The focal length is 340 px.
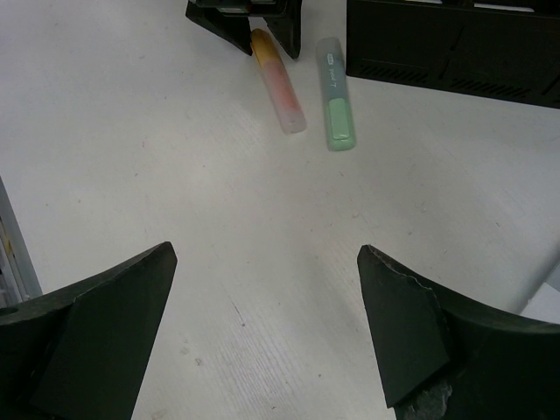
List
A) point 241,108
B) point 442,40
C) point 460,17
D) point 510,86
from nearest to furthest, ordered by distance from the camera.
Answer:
1. point 460,17
2. point 442,40
3. point 510,86
4. point 241,108

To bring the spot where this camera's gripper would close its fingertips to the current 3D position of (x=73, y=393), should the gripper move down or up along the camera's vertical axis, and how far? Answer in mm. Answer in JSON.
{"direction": "down", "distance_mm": 25}

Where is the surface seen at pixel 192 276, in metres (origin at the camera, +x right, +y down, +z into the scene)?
(-0.078, 0.055, 0.305)

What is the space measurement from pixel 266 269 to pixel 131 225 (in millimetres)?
141

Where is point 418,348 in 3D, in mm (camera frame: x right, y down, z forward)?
(36, 34, 88)

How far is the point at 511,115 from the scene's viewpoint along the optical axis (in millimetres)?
296

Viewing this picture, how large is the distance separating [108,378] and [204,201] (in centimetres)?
23.8

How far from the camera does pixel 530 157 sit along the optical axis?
0.28m

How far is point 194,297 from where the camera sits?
0.30m

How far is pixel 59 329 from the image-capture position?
7.4 centimetres

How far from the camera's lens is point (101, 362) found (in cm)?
9.0

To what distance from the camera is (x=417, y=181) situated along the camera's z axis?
0.967 ft

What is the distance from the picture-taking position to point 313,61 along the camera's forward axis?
0.35m

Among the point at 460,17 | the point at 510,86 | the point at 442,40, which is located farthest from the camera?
the point at 510,86

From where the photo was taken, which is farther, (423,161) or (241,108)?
(241,108)

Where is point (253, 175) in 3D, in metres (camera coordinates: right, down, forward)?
(-0.025, -0.037, 0.323)

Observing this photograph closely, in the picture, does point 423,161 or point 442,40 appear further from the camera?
point 423,161

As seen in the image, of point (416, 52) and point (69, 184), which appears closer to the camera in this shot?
point (416, 52)

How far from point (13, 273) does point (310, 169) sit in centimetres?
31.5

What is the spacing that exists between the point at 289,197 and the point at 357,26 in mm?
151

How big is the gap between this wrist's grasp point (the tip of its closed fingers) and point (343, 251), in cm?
15.3

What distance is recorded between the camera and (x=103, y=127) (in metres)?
0.37

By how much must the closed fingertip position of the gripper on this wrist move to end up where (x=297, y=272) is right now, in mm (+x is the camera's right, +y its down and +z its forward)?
(21, 32, 141)

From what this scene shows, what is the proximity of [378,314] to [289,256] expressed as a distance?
0.577 feet

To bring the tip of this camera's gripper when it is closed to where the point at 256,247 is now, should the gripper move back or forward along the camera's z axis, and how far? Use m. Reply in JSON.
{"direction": "forward", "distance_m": 0.154}

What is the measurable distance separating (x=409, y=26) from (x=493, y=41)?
2.39 inches

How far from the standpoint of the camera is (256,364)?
0.905 ft
